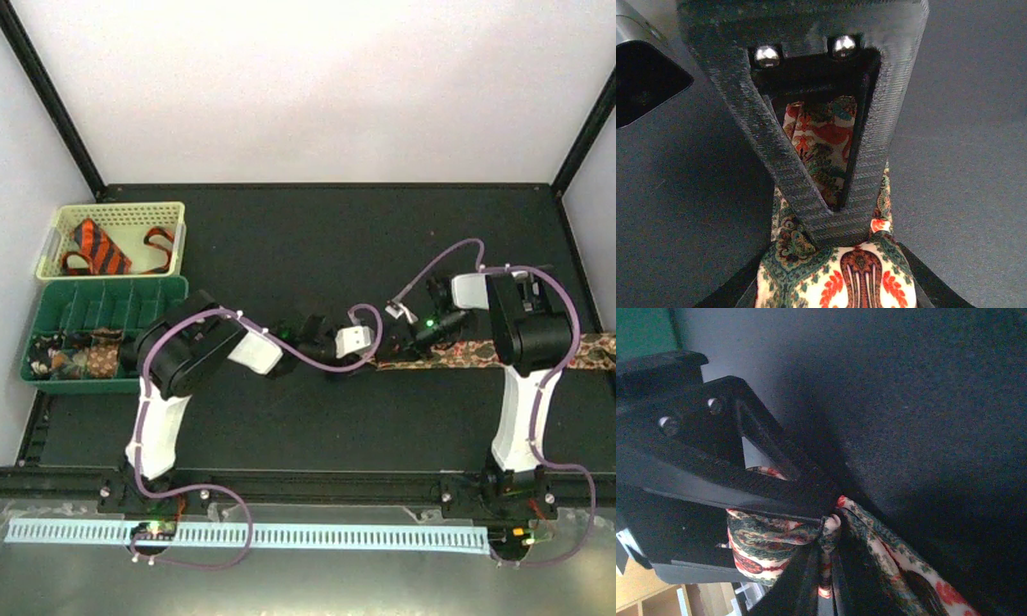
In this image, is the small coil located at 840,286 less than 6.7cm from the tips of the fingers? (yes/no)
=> Yes.
